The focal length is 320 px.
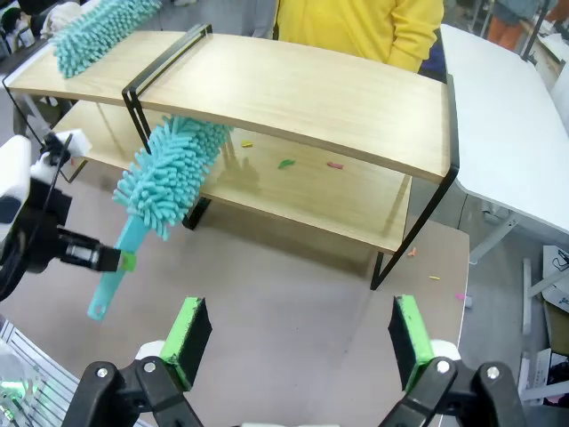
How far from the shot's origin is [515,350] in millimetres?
1165

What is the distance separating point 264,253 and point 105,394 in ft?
1.85

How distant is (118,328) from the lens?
0.55 meters

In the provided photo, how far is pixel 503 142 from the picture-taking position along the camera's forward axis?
32.23 inches

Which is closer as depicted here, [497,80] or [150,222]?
[150,222]

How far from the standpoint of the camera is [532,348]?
115.8cm

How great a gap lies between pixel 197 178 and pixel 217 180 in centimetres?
9.4

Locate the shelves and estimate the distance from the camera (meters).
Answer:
(311, 89), 0.387 meters

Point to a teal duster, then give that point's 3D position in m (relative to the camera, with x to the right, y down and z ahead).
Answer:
(173, 173), at (-0.145, -0.060, 0.400)

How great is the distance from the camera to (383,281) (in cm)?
61.6

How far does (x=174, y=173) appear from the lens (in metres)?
0.40

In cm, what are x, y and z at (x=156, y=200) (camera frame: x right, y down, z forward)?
(-16.3, -2.5, 38.7)

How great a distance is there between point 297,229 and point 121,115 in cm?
47.4

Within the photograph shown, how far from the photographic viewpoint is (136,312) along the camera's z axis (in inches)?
22.53

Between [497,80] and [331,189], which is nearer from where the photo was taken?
[331,189]

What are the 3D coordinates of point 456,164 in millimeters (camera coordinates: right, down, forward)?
(189, -61, 316)

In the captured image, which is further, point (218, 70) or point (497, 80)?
point (497, 80)

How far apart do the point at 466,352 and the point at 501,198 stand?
833 mm

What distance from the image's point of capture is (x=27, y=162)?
7.75 inches
